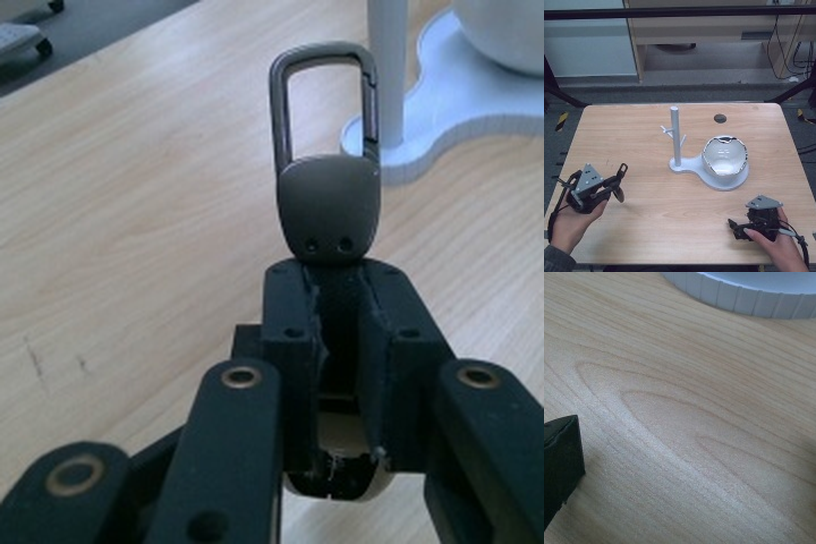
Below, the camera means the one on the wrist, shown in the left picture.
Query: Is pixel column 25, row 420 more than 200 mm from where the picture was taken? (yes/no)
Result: yes
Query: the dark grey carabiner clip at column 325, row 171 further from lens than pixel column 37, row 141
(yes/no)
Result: no
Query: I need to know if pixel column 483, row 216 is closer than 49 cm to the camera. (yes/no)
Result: yes
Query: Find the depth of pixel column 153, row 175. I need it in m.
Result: about 0.340 m
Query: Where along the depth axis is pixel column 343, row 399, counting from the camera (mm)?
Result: about 107 mm
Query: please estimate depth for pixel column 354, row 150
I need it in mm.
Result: about 307 mm
